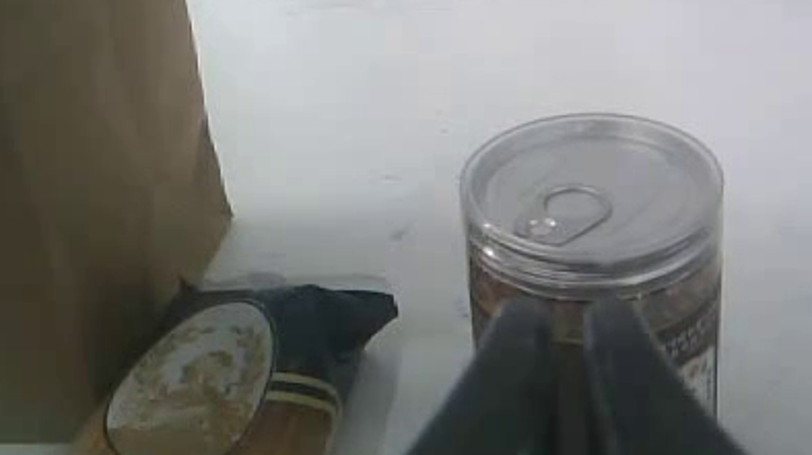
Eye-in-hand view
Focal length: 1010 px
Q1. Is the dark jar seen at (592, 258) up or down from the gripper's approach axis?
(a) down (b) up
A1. a

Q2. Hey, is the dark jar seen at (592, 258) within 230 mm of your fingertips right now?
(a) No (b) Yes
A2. b

